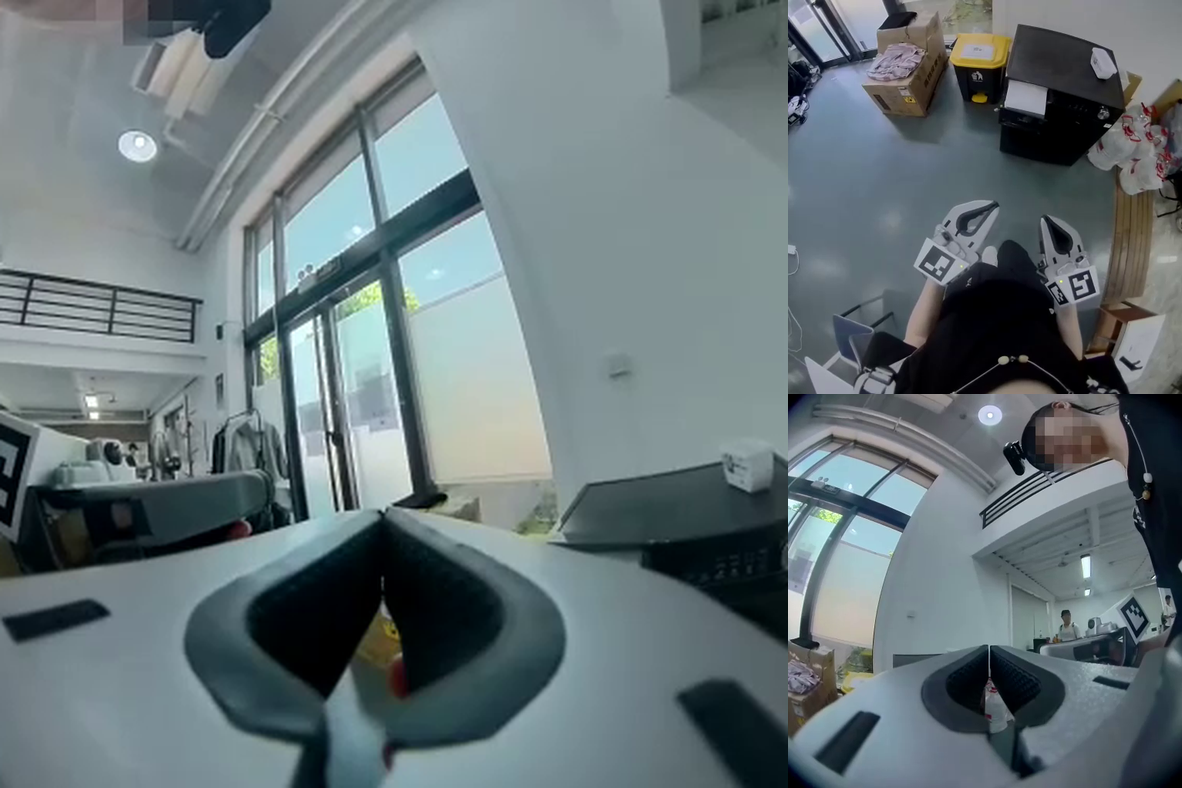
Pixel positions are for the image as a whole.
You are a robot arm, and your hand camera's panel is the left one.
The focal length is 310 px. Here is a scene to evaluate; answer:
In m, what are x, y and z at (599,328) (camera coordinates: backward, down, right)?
(-1.208, -0.265, 0.893)

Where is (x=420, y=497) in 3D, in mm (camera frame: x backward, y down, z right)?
(-1906, 636, 160)

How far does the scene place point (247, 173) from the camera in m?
3.415

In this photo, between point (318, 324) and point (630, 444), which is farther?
point (318, 324)

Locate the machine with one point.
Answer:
(728,560)

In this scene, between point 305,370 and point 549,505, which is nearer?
point 549,505

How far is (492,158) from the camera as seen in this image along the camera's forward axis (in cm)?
144.9

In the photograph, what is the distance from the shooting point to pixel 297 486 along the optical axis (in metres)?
3.140

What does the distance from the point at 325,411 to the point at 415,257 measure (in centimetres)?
153.8

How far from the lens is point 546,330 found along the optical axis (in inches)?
53.43

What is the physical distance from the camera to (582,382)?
1.267 metres

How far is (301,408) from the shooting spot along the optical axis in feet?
10.369

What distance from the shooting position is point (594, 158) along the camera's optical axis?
111.1cm

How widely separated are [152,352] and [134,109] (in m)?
3.451

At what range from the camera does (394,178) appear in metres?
2.352

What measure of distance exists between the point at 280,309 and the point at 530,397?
2743mm

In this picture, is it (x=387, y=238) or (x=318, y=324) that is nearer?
(x=387, y=238)

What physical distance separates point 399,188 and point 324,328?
1.435 meters
